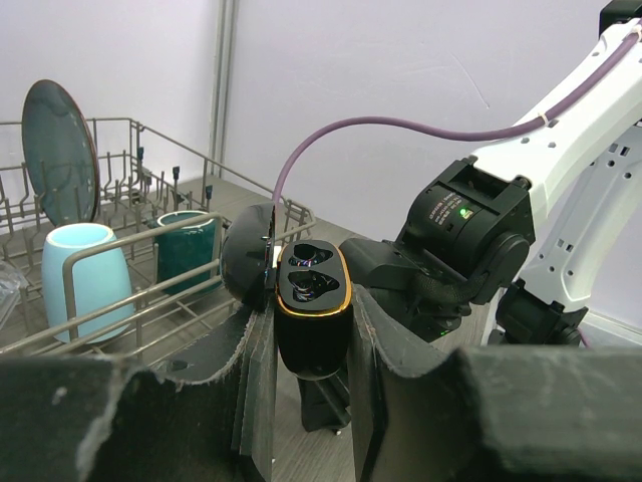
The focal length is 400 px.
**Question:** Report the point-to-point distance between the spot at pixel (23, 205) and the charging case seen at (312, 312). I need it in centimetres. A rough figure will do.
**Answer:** approximately 67 centimeters

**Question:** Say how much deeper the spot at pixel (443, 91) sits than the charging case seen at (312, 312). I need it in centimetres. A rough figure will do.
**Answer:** approximately 60 centimeters

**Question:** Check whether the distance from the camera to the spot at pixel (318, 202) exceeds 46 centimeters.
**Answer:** yep

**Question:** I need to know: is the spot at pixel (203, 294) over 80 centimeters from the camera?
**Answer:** nope

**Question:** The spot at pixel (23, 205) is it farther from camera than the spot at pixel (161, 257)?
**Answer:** yep

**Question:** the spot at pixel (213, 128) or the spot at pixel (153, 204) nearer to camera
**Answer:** the spot at pixel (153, 204)

